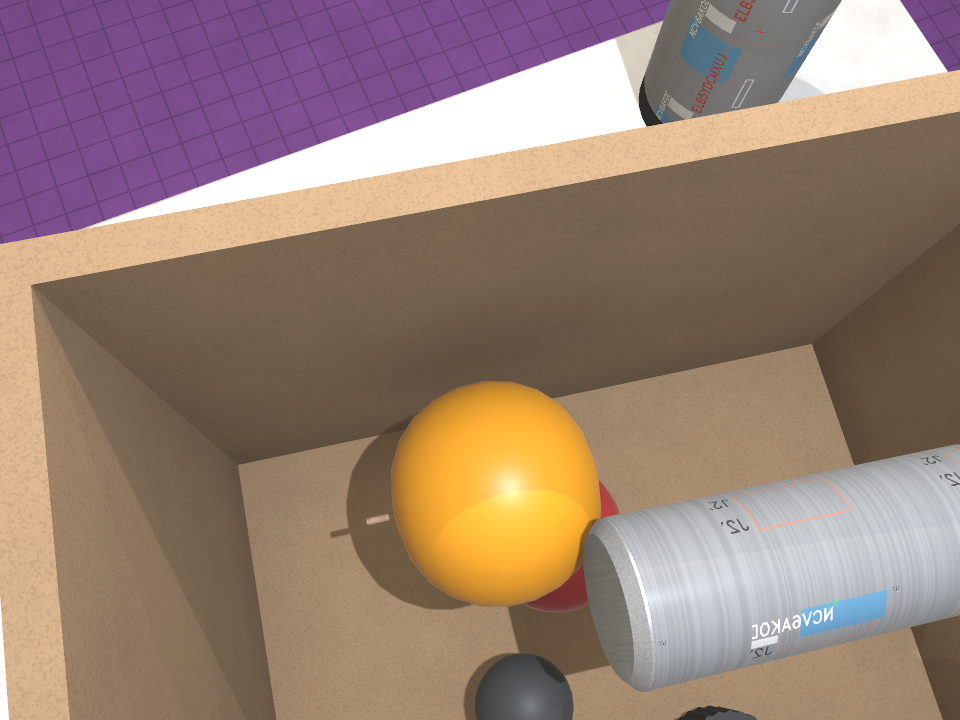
Q: What's the depth to the ball near (523, 690), in cm? No need to be exact. Return JSON.
A: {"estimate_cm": 35}
Q: depth of the spot at (448, 445)
Measure in cm. No need to be exact. Return JSON.
A: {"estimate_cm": 29}
Q: Not the pixel distance, the real one: how far is the ball near (523, 690) from the spot at (210, 664), in cm? No need to be exact. Return JSON.
A: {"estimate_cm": 12}
Q: camera to the spot at (310, 10) longer than camera to the spot at (702, 686)? Return JSON.
A: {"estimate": true}
Q: How far is the spot at (210, 664) from where the picture was taken, in cm? No need to be exact. Return JSON.
A: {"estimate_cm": 29}
